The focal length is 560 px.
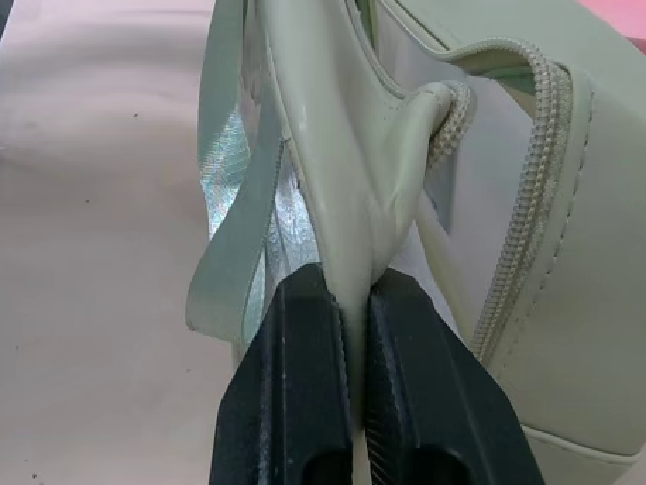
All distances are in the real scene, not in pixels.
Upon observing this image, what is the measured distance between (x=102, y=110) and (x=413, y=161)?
1.108ft

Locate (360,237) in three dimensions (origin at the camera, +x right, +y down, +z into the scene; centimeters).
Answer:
(0.5, -0.1, 8.3)

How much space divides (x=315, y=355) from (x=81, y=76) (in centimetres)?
40.8

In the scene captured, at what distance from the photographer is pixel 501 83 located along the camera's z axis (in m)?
0.110

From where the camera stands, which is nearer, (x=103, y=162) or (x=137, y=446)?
(x=137, y=446)

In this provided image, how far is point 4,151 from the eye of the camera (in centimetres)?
33.5

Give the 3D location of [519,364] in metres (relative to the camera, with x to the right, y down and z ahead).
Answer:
(0.036, 0.023, 0.107)

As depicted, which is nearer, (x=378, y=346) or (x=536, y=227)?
(x=378, y=346)

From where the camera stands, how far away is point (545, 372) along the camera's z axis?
108mm

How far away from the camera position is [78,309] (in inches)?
9.96

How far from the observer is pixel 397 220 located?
0.088 m

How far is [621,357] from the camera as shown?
0.106 meters

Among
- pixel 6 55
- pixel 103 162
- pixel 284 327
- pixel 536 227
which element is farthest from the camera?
pixel 6 55

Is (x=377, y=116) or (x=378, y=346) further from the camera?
(x=377, y=116)

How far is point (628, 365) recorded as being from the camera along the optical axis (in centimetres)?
10.8

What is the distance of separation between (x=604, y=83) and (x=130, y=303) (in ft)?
0.718

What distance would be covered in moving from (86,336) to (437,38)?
194mm

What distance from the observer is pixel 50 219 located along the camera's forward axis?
295 millimetres

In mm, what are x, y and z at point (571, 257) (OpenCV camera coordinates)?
(42, 2, 97)

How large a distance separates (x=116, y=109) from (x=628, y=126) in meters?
0.354

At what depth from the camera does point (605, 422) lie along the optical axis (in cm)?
12.0

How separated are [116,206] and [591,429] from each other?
25.9cm

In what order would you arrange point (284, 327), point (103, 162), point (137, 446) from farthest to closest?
point (103, 162) → point (137, 446) → point (284, 327)
